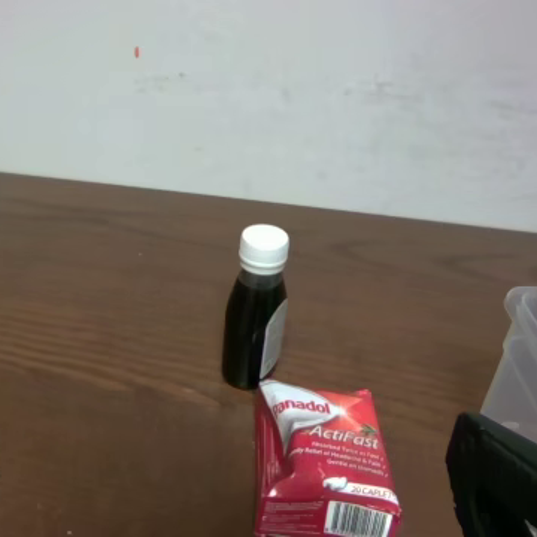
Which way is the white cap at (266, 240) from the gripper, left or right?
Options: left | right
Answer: right
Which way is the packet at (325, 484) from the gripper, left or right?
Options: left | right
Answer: right
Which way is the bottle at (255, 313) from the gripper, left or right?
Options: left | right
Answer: right
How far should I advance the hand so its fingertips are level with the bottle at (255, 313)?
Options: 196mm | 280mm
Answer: 196mm
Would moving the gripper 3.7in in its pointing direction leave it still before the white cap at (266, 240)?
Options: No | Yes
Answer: Yes
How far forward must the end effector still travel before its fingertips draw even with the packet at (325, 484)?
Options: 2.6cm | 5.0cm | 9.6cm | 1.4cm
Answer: 9.6cm
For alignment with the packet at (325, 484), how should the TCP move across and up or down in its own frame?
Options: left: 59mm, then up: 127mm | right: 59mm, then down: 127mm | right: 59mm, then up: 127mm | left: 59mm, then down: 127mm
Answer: right: 59mm, then down: 127mm
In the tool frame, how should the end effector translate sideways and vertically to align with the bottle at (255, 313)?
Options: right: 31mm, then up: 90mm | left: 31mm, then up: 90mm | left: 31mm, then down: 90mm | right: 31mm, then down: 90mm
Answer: right: 31mm, then down: 90mm
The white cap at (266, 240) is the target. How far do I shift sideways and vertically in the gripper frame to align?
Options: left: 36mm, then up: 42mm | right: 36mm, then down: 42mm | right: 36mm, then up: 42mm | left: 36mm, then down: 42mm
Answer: right: 36mm, then down: 42mm
